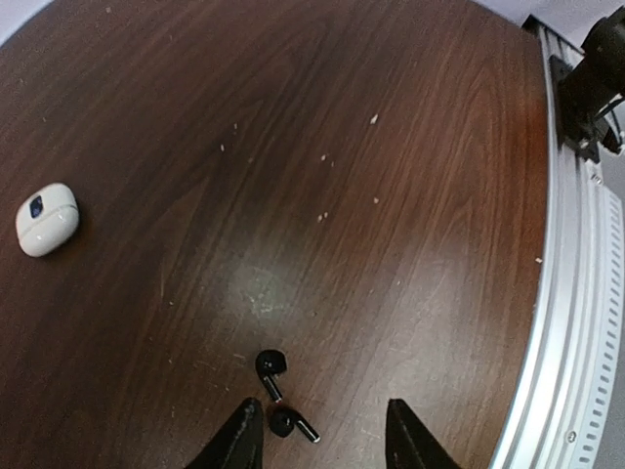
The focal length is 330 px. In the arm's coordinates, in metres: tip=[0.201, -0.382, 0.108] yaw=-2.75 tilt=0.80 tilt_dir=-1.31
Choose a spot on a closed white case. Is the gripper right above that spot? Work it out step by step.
Closed white case: pixel (47, 219)
Going straight down, the gripper lands at: (302, 391)
Error right in the picture: about -0.180 m
Error up in the picture: about 0.091 m
Picture right, in the arm's axes = (cos(yaw), sin(yaw)) = (cos(-2.75), sin(-2.75)) = (-0.924, -0.382)
Picture up, in the arm's axes = (-sin(yaw), cos(yaw)) = (0.382, -0.924)
Move = error right * picture right + error up * picture up = -0.180 * (-0.924, -0.382) + 0.091 * (0.382, -0.924) = (0.201, -0.015) m
Goal = tip + move = (0.201, -0.382) + (0.201, -0.015) = (0.402, -0.397) m
Length of the move = sqrt(0.201^2 + (-0.015)^2) = 0.202 m
Lined up (within 0.02 m)? 0.202 >= 0.02, so no
